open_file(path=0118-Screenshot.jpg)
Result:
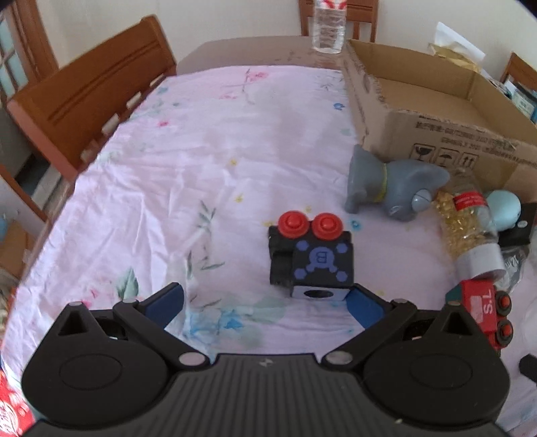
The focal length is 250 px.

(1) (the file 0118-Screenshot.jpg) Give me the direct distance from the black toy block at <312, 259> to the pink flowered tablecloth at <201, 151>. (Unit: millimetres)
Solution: Approx. 160 millimetres
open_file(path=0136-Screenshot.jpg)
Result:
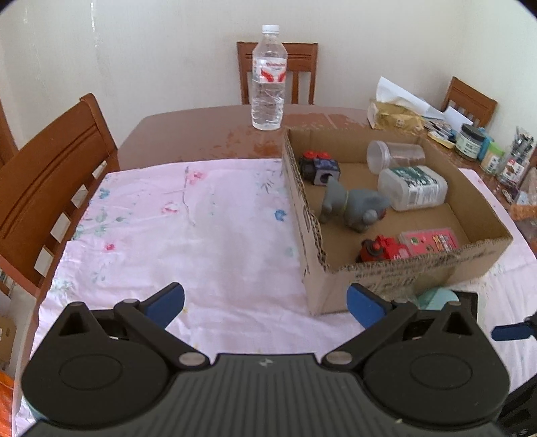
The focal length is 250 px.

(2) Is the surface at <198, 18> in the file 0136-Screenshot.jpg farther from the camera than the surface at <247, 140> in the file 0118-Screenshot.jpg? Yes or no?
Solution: Yes
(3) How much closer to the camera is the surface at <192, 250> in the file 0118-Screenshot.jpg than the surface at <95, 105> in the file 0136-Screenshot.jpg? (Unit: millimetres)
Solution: 225 millimetres
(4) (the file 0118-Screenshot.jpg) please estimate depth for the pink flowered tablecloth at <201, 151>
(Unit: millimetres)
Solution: Approx. 233 millimetres
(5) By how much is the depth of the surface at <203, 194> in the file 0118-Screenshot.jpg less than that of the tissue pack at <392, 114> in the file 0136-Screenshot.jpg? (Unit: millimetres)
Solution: 279 millimetres
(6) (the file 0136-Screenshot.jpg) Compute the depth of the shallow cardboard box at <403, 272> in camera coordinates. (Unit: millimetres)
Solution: Approx. 177 millimetres
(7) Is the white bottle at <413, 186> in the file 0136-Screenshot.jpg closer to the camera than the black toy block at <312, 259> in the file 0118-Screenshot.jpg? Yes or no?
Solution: No
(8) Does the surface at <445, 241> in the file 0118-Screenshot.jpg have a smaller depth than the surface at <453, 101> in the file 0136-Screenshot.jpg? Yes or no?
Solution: Yes
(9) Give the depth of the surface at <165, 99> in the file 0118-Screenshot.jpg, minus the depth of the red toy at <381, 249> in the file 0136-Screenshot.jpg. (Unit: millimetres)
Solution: 100 millimetres
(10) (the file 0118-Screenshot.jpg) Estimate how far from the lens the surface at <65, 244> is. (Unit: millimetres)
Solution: Approx. 183 millimetres
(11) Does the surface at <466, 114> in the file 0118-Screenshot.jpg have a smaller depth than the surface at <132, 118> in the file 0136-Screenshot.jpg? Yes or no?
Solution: Yes
